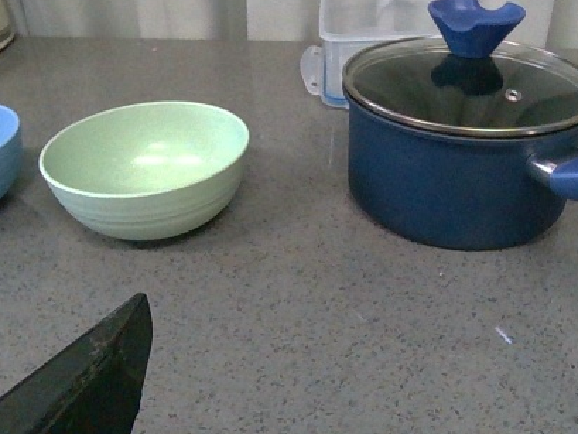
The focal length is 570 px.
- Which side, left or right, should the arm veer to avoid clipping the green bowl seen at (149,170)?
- right
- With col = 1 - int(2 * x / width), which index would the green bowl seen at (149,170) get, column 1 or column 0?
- column 1
